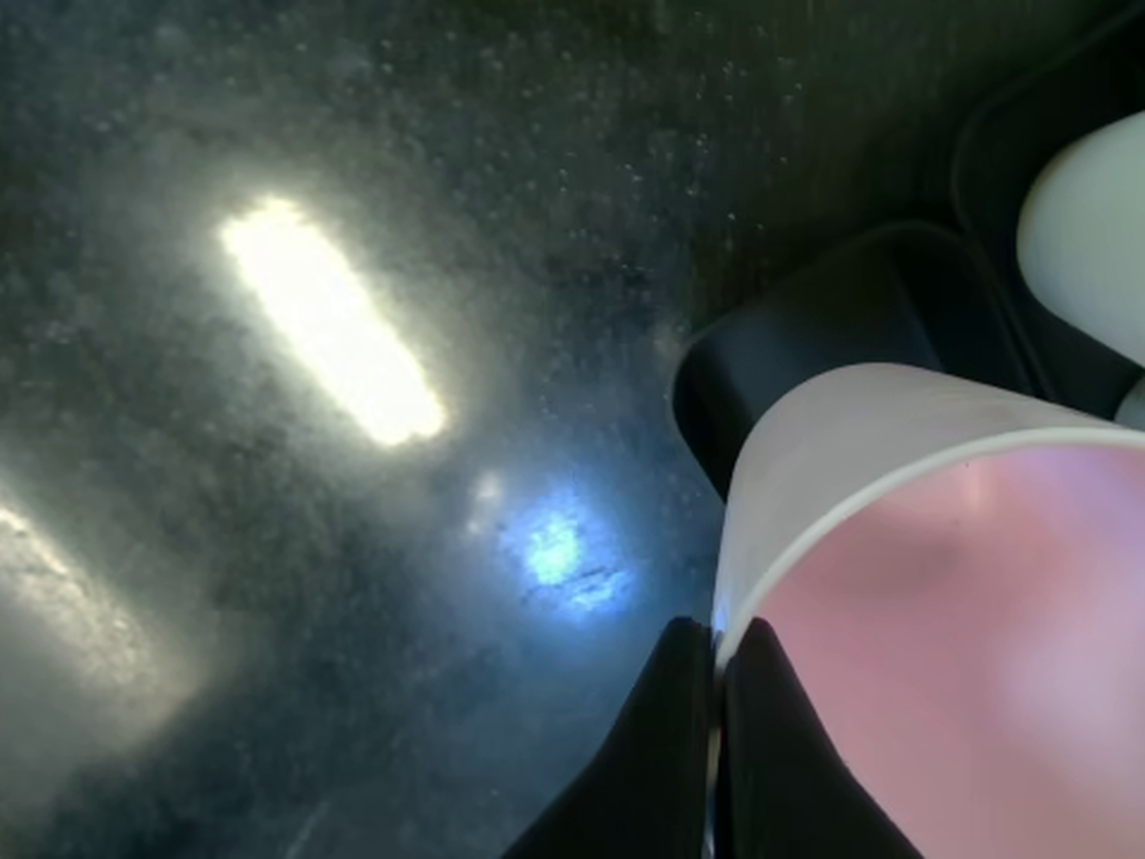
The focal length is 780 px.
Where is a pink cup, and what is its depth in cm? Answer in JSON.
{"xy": [1060, 607], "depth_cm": 14.8}
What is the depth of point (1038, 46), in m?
0.232
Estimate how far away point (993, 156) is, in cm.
23.1
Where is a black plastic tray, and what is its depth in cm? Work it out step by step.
Position in the image: (890, 301)
Edge pixels: (674, 403), (994, 298)
Size in the image = sqrt((994 - 674)**2 + (403 - 298)**2) = 337 px
Real size ~ 10.3 cm
Distance from the camera = focal length * real size / size in the image = 780 * 10.3 / 337 = 23.8 cm
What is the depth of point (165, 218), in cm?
21.6
